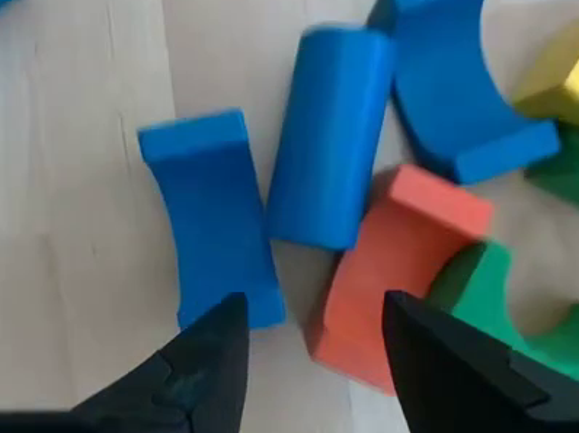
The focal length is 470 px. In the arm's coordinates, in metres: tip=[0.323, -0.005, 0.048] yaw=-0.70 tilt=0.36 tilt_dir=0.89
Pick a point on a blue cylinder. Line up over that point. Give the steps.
Blue cylinder: pixel (344, 73)
Going straight down, the gripper lands at: (296, 295)
Error right in the picture ≈ 0.011 m
Error up in the picture ≈ 0.065 m
Picture right, in the arm's axes = (cos(yaw), sin(yaw)) = (cos(-0.70), sin(-0.70)) = (0.765, -0.644)
Picture up, in the arm's axes = (-sin(yaw), cos(yaw)) = (0.644, 0.765)
Move = error right × picture right + error up × picture up = 0.011 × (0.765, -0.644) + 0.065 × (0.644, 0.765) = (0.050, 0.043) m
New position = tip + move = (0.323, -0.005) + (0.050, 0.043) = (0.373, 0.038) m
Distance to move = √(0.050² + 0.043²) = 0.066 m
Lined up already (within 0.02 m)? 0.066 ≥ 0.02, so no
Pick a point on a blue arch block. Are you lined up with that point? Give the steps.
Blue arch block: pixel (476, 140)
Going straight down, the gripper lands at: (296, 295)
Error right in the picture ≈ 0.049 m
Error up in the picture ≈ 0.048 m
Picture right, in the arm's axes = (cos(yaw), sin(yaw)) = (cos(-0.70), sin(-0.70)) = (0.765, -0.644)
Picture up, in the arm's axes = (-sin(yaw), cos(yaw)) = (0.644, 0.765)
Move = error right × picture right + error up × picture up = 0.049 × (0.765, -0.644) + 0.048 × (0.644, 0.765) = (0.068, 0.005) m
New position = tip + move = (0.323, -0.005) + (0.068, 0.005) = (0.391, 0.000) m
Distance to move = √(0.068² + 0.005²) = 0.068 m
Lined up (within 0.02 m)? 0.068 ≥ 0.02, so no
